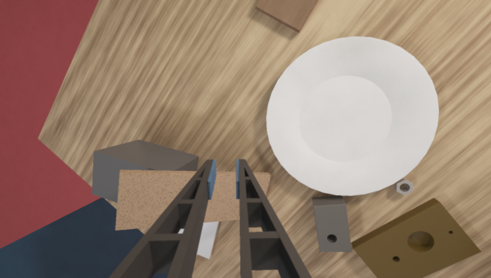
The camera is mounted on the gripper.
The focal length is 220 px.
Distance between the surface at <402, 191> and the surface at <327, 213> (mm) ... 88 millimeters
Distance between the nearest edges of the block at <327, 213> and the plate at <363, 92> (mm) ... 7 millimeters
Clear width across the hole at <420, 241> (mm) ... 27 millimeters
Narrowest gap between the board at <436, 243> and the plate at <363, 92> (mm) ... 46 millimeters
